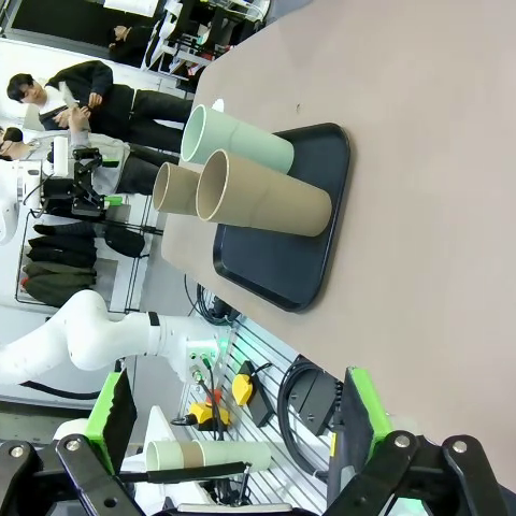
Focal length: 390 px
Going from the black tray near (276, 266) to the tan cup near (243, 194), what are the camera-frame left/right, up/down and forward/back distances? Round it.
2 inches left, 3 inches up, 7 inches back
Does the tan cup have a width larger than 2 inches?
yes
